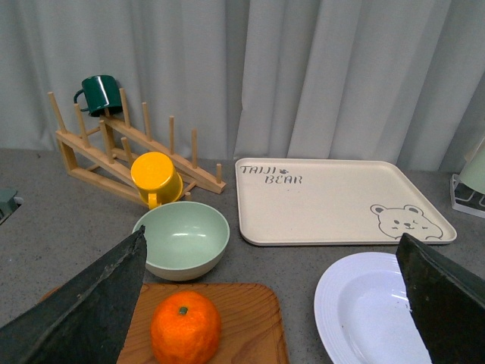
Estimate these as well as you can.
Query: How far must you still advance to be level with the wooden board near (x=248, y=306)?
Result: 18.0 cm.
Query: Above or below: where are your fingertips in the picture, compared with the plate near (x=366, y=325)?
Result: Above.
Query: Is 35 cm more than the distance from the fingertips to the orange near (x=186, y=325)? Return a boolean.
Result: True
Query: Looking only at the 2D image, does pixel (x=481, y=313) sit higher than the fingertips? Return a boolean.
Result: False.
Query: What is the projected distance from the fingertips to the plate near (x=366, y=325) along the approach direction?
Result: 16.3 cm.
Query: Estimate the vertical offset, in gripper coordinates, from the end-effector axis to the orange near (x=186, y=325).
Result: Down 19.6 cm.
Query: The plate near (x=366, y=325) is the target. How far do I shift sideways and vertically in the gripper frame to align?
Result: Right 14.8 cm; down 27.7 cm.
